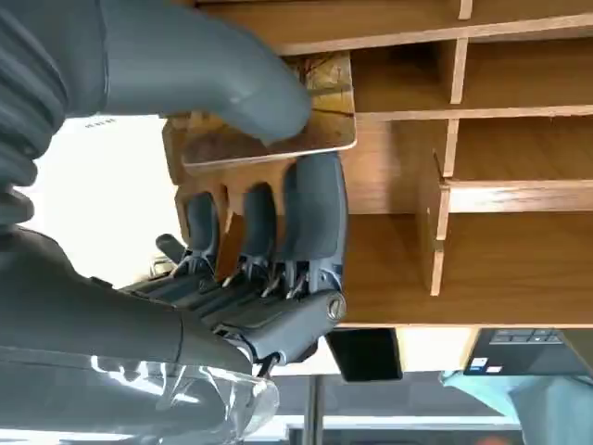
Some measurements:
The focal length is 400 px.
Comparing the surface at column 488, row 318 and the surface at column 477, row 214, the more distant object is the surface at column 477, row 214.
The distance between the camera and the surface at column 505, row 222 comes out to 22.1 cm.
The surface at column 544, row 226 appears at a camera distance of 21.6 cm.
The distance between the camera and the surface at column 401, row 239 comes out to 22.5 cm.
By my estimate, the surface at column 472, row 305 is 19.4 cm from the camera.
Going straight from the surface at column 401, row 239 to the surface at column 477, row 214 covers 4.7 cm.
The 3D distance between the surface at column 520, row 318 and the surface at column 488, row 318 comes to 1.4 cm.
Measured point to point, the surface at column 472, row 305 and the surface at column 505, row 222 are 5.8 cm apart.
